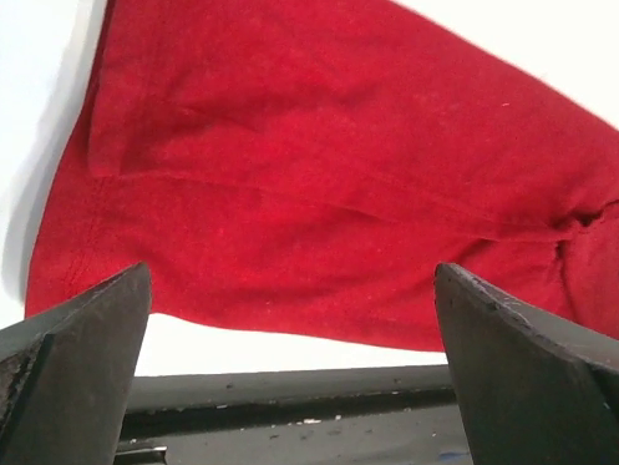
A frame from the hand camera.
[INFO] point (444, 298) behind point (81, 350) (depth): 4.2 cm
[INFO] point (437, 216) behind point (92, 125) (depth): 13.8 cm
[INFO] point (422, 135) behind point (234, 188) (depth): 5.5 cm
